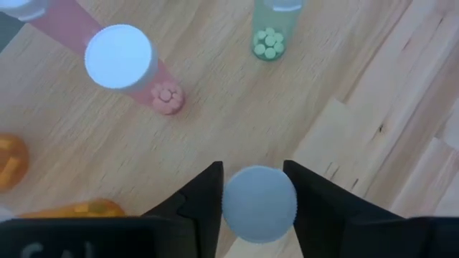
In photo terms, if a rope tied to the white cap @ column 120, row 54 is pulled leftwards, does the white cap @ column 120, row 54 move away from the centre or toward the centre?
away from the centre
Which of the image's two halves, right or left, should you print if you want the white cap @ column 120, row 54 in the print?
left
